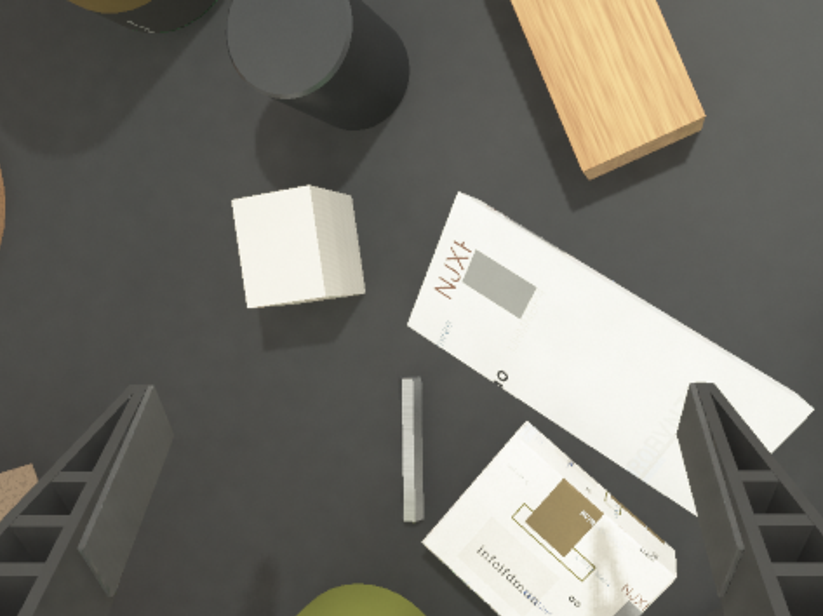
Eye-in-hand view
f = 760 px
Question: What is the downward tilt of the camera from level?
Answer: 72°.

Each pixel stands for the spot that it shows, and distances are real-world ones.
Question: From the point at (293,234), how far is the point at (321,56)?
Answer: 2.4 in.

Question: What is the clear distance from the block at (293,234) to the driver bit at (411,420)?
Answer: 1.4 in.

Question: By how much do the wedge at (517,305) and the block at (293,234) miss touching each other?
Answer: 0.8 in.

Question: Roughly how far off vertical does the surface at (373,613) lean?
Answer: 0°.

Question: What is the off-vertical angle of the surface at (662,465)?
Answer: 60°.

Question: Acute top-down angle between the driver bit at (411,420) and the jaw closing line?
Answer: 90°.

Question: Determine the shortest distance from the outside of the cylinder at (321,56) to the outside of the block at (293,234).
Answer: 1.0 in.

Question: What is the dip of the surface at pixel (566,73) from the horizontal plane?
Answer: 0°.

